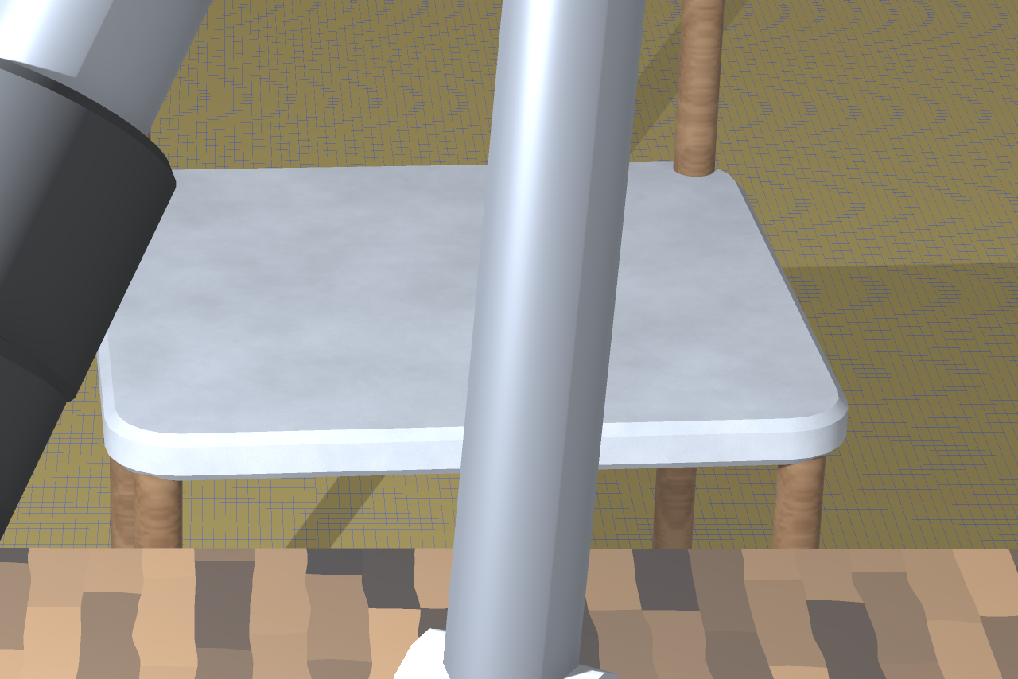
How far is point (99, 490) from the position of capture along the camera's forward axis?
126.98 inches

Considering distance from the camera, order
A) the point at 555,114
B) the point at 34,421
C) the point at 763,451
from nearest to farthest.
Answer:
1. the point at 34,421
2. the point at 555,114
3. the point at 763,451

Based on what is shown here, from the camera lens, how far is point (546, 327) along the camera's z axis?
3.912 feet

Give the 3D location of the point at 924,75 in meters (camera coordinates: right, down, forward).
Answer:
(0.441, -0.280, 4.193)

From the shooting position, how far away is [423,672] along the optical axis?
124.3 centimetres

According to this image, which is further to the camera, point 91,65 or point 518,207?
point 518,207

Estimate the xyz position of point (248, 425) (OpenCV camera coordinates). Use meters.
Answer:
(-0.150, 0.050, 2.278)

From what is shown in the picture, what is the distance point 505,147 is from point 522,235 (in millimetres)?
27

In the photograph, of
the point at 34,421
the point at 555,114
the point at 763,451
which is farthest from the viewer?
the point at 763,451

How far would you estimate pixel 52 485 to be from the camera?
3.232m

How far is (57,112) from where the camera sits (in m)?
0.830

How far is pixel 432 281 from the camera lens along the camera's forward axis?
2.480m

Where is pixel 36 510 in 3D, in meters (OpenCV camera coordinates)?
(-0.381, 0.138, 3.190)

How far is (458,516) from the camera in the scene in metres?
1.228

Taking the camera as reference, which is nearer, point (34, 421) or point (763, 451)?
point (34, 421)

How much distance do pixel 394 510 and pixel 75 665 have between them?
153.9 centimetres

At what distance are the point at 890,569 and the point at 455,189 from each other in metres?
0.889

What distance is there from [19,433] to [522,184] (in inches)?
15.61

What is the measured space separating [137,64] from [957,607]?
3.148ft

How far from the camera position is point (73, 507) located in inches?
125.83

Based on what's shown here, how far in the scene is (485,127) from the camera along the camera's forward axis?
4.009 meters

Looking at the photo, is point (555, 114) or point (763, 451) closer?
point (555, 114)

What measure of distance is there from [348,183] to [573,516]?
1.423 m
